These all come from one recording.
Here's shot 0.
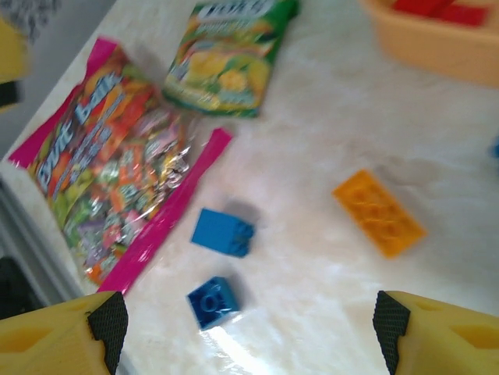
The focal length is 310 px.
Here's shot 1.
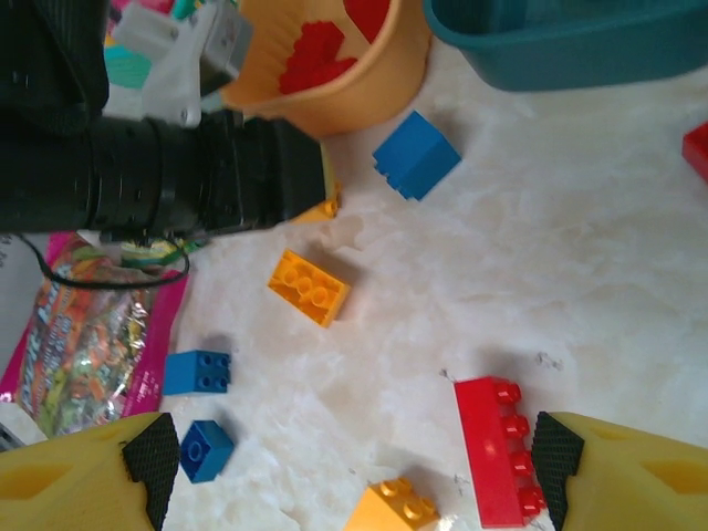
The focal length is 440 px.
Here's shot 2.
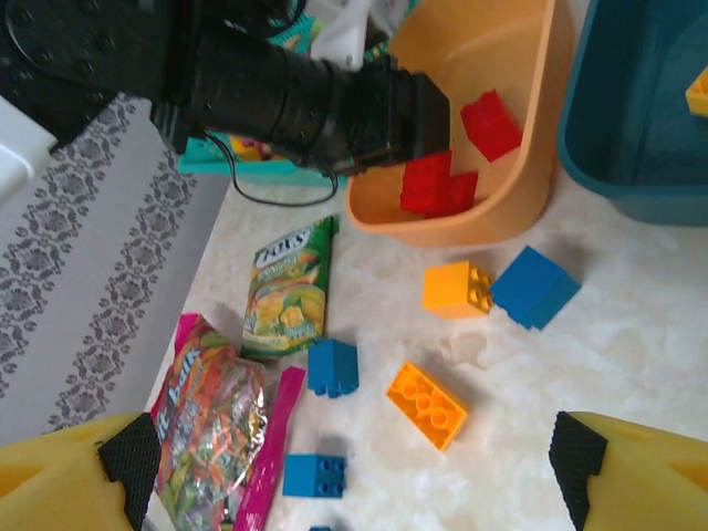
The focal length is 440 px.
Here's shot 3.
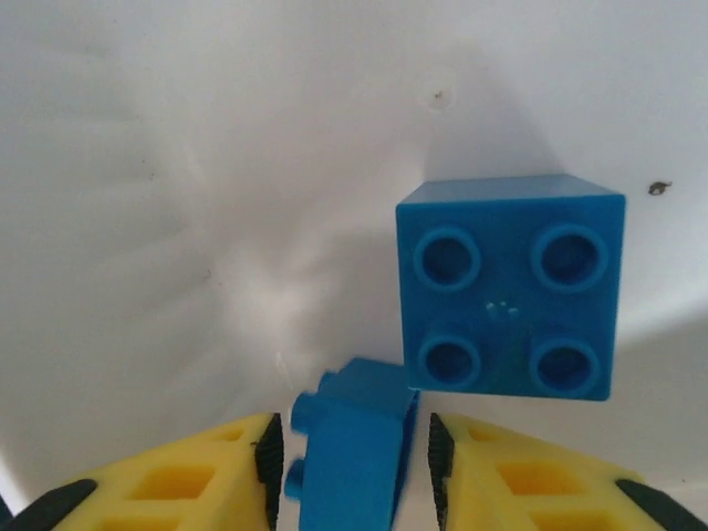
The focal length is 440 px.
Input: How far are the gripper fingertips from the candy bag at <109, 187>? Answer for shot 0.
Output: 25.9 centimetres
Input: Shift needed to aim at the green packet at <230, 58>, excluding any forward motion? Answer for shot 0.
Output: 1.9 centimetres to the left, then 5.8 centimetres up
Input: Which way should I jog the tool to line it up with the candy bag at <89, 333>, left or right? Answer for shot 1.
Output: left
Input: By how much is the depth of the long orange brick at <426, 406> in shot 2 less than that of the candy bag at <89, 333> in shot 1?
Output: 8.9 centimetres
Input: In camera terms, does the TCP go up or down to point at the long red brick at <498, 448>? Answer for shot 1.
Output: down
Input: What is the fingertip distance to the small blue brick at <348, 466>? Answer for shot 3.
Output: 0.7 centimetres
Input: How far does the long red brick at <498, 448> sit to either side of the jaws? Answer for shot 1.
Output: 6.4 centimetres to the right
